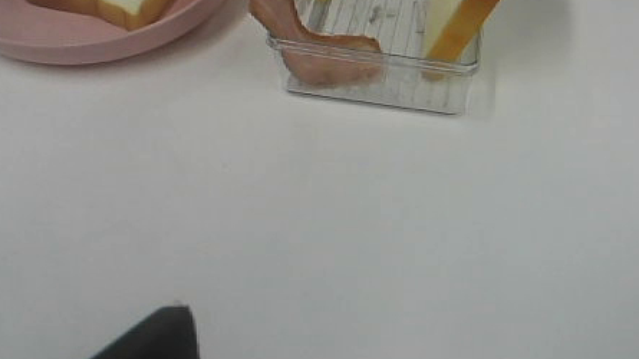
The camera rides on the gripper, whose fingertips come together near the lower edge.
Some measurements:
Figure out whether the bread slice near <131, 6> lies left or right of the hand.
left
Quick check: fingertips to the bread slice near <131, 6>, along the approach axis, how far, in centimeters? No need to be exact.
39
